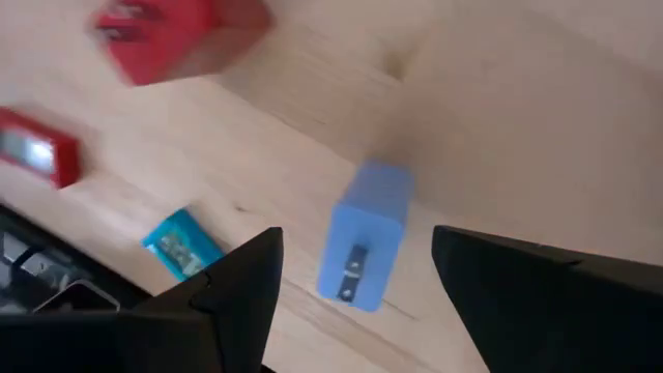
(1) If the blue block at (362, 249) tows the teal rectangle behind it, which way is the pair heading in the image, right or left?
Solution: Right.
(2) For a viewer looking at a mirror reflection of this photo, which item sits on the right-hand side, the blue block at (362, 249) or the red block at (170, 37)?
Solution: The red block.
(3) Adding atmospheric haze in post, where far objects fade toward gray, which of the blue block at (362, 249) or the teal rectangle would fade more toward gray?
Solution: The teal rectangle.
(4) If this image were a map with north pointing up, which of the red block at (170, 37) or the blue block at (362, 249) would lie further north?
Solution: The red block.
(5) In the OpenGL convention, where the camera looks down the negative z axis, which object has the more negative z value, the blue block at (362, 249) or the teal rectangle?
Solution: The teal rectangle.
